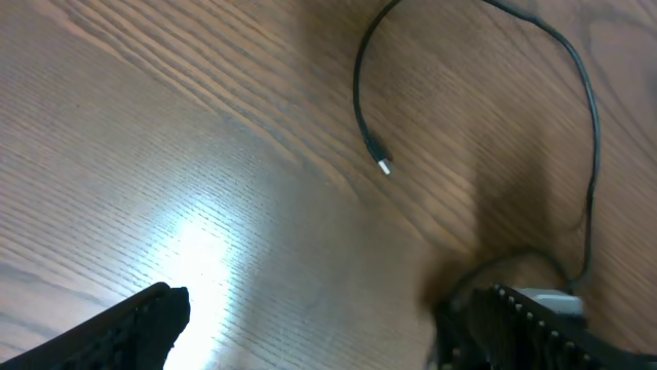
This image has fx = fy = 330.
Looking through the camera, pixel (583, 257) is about 354 millimetres away.
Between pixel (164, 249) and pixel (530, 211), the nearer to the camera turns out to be pixel (164, 249).
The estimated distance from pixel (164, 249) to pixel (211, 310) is 71 millimetres.
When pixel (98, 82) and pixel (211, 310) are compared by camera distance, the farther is pixel (211, 310).
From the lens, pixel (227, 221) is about 290 millimetres away.
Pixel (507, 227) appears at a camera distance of 332 millimetres.
